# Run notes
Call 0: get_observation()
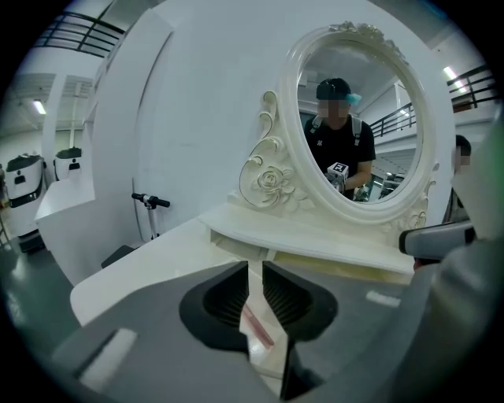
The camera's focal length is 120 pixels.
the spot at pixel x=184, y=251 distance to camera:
24.7 centimetres.
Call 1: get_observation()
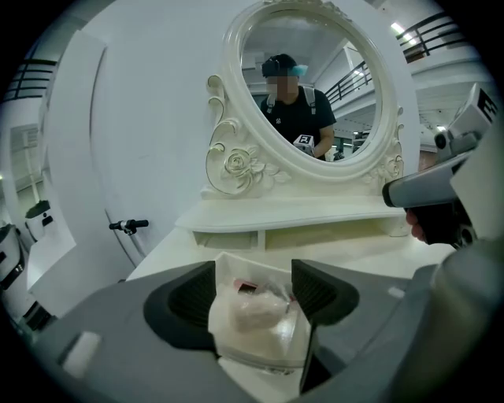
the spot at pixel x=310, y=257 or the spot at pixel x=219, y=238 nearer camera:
The spot at pixel x=310, y=257.
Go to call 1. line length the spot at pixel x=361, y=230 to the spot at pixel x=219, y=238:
40.7 centimetres.
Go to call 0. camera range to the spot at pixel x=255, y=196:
31.9 centimetres.
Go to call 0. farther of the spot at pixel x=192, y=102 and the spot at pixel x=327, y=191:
The spot at pixel x=192, y=102.
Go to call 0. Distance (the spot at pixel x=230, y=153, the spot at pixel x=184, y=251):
29.4 centimetres.
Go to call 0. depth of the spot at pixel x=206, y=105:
32.2 centimetres.
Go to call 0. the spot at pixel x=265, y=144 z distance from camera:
27.6 centimetres.
